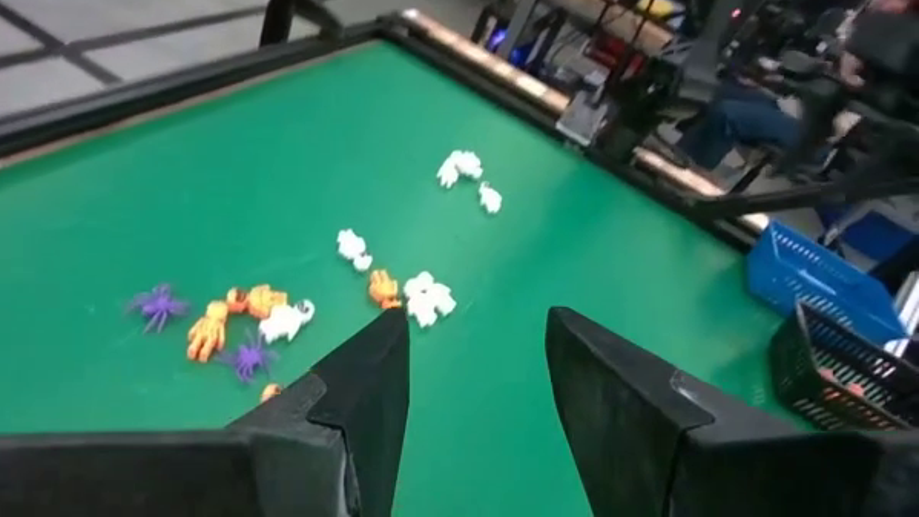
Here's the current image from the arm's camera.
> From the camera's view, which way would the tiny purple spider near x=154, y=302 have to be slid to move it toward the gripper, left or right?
Right.
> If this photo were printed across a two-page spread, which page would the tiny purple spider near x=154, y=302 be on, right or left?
Left.
